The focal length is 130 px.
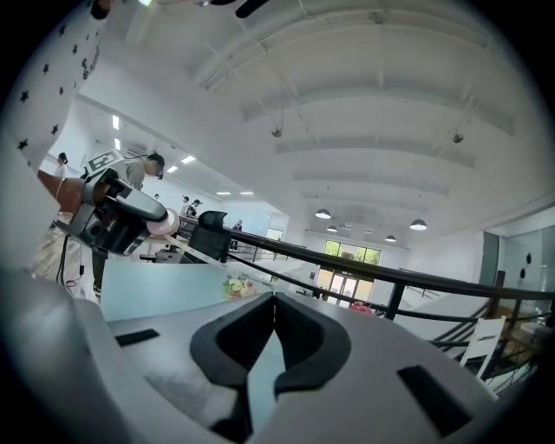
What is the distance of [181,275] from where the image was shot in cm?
53.4

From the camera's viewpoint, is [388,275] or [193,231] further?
[193,231]

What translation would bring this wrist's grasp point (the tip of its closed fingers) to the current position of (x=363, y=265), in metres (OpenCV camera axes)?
(0.500, 0.172, 0.544)

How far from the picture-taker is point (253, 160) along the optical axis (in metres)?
3.388

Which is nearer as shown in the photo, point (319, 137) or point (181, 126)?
point (181, 126)

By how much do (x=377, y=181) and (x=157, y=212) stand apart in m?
4.994

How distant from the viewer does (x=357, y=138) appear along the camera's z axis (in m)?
2.505

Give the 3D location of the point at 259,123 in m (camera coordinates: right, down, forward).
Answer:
(-0.421, -2.482, 2.675)

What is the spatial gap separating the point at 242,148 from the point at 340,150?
2.574 metres

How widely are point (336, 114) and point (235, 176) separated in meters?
2.720

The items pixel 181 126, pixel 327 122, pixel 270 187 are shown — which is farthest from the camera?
pixel 270 187

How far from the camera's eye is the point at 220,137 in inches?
93.33

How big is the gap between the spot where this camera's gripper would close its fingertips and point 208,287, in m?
0.557

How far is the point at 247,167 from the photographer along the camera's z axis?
332.4cm

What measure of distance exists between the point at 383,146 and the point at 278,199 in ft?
12.218

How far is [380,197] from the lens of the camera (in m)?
4.135

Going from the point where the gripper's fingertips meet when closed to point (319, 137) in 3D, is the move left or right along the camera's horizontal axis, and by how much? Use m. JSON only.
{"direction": "right", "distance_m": 1.091}

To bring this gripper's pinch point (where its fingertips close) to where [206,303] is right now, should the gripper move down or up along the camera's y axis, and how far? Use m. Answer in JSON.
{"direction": "down", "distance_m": 0.224}

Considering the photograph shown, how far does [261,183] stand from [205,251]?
3327mm

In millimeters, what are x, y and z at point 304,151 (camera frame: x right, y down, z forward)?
(780, -2116, 3359)

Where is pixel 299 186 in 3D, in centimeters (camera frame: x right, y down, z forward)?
(94.7, -169.9, 534.4)

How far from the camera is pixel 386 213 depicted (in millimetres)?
4665

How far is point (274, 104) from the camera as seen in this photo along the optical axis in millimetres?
2091

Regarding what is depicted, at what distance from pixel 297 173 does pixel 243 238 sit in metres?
4.339

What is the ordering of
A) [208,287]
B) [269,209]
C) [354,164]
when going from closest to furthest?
[208,287] → [354,164] → [269,209]

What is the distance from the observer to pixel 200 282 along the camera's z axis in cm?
53.9
